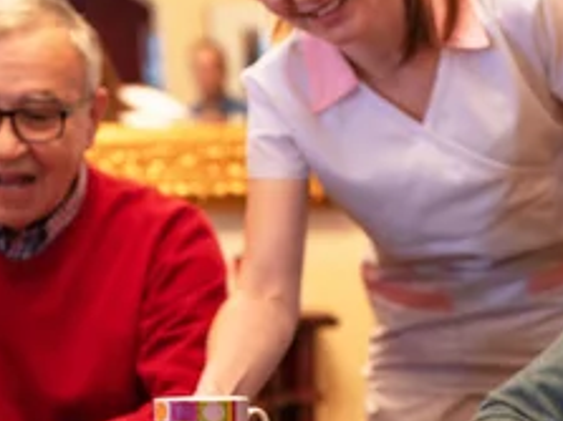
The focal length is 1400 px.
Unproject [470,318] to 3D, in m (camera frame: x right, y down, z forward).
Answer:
(0.31, 0.18, 2.35)

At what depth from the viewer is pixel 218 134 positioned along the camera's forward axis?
349 cm

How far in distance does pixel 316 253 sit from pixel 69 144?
148cm

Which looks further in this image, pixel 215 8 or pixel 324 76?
pixel 215 8

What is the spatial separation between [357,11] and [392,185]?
317 mm

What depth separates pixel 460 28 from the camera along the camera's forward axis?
223 centimetres

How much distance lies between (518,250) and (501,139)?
7.8 inches

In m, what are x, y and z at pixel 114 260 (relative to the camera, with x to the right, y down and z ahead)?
(-0.26, 0.08, 2.21)

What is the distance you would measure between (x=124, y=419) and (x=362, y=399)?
1.84m

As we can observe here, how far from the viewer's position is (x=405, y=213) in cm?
229

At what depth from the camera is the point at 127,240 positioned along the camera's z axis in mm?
2228

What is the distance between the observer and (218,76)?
3.53 metres

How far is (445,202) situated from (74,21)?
0.66 metres

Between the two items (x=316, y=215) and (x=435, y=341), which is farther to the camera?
(x=316, y=215)

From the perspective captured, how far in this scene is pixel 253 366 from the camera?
2.07 m

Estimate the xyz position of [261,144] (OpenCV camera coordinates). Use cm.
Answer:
(-3, -11, 230)

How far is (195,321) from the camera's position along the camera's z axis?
2167 millimetres

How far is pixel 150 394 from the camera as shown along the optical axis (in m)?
2.13

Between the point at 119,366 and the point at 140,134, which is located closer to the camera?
the point at 119,366

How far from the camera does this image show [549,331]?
2330mm

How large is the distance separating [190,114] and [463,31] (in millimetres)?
1371
